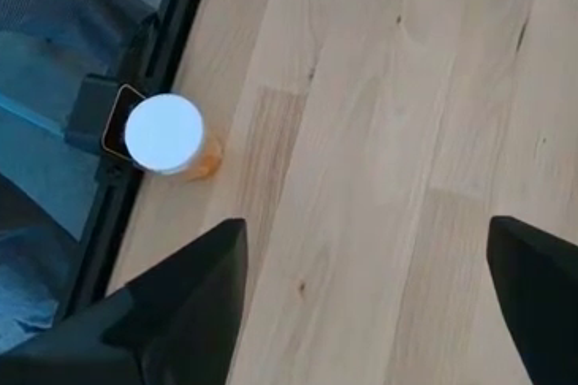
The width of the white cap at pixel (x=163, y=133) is 4.6 centimeters.
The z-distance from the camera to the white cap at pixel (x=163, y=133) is 29.4 centimeters.
